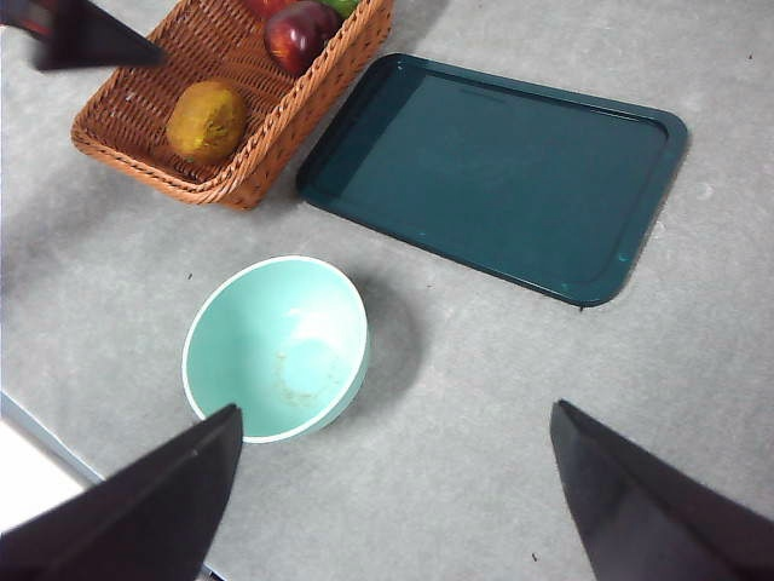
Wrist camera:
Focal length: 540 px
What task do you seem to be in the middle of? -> I seem to be getting ready to pick up or move items on a gray tabletop, possibly sorting produce between containers.
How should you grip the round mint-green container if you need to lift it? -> Pinch its rim gently and keep it level.
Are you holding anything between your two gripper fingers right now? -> No, they're open and empty.
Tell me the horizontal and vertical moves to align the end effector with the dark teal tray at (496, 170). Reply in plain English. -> Shift it 76 millimeters to the right and 6 millimeters up.
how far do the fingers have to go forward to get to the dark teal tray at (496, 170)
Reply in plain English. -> 314 millimeters.
